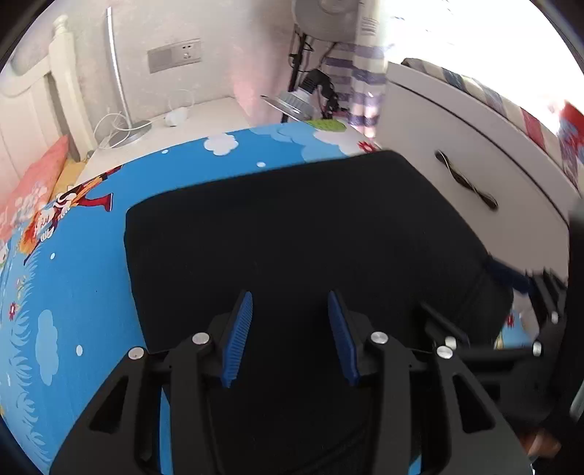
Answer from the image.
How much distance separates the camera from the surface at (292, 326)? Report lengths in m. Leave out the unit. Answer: 0.122
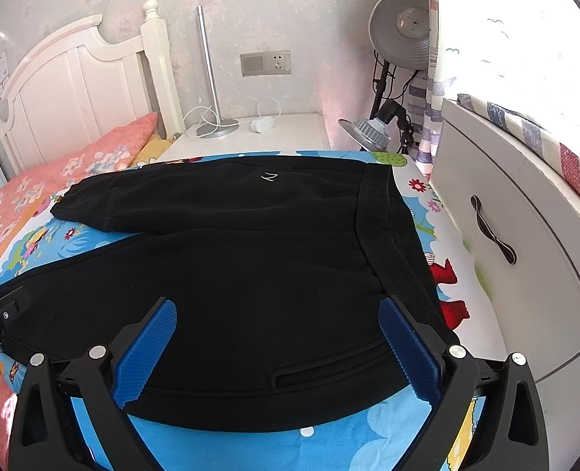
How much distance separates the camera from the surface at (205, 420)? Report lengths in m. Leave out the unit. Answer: 0.168
